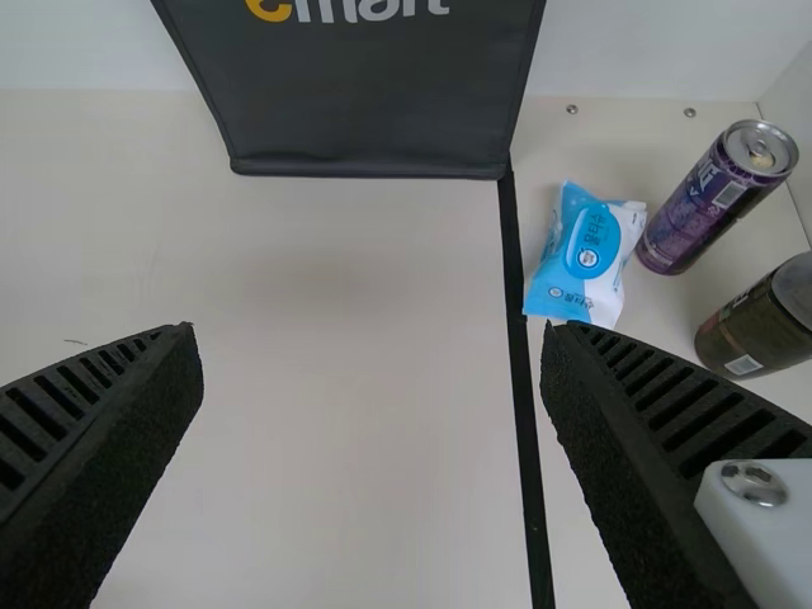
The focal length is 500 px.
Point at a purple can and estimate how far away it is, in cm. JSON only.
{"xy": [711, 204], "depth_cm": 40.8}
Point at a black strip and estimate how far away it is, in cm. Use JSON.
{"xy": [523, 381], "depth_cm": 45.2}
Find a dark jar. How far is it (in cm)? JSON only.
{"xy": [760, 322], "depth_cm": 37.9}
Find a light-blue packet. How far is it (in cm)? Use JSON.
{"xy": [589, 256], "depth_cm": 44.4}
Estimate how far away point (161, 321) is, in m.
0.473
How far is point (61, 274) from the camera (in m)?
0.492
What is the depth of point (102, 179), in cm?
54.2
